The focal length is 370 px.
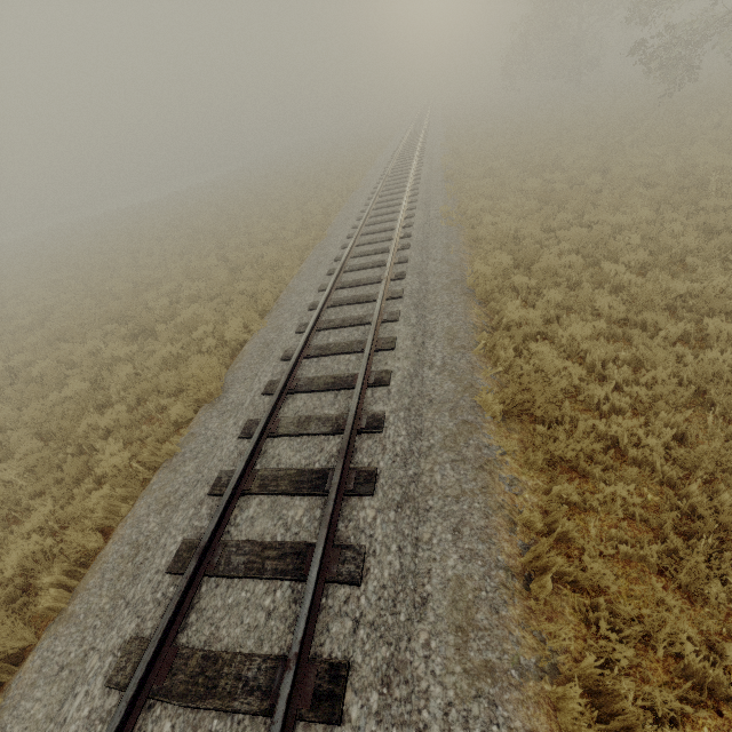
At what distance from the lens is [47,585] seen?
522cm

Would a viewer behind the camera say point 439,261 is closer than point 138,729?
No

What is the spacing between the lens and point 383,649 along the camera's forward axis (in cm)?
346

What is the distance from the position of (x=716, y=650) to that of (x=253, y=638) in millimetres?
4386

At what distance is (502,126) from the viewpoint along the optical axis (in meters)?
28.2

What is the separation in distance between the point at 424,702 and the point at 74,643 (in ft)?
13.4

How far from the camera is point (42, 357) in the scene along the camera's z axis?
12.2 metres

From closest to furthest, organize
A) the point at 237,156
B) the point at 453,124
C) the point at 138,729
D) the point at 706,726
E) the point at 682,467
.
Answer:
the point at 706,726, the point at 138,729, the point at 682,467, the point at 453,124, the point at 237,156

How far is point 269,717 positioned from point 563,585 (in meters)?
3.20

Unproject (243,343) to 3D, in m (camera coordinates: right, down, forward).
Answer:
(-3.35, -0.61, 9.97)

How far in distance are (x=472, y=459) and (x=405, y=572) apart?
1762mm

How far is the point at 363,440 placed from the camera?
18.2 feet

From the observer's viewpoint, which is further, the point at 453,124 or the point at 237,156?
the point at 237,156

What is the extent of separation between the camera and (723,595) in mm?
3498

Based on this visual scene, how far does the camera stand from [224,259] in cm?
1691

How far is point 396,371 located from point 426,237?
717 centimetres

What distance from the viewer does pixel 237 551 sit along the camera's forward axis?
4.50 meters

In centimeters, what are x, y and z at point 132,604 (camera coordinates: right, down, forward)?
(-279, 285, 437)

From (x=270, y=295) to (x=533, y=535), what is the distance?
8.99 m

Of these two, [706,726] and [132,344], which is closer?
[706,726]

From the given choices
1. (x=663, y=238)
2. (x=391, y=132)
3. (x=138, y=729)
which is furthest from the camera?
(x=391, y=132)

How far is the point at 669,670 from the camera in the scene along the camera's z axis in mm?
3391
